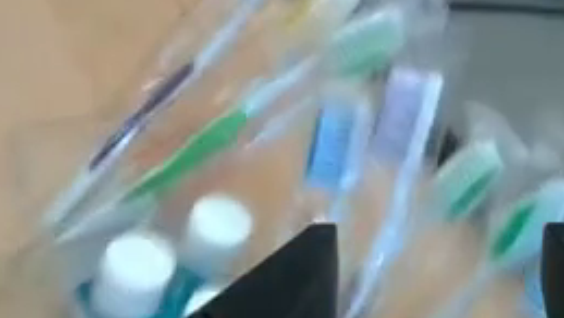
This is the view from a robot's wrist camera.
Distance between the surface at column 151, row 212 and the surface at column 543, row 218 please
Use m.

0.140

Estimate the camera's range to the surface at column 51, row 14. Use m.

0.456

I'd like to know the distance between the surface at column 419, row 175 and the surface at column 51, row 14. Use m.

0.321

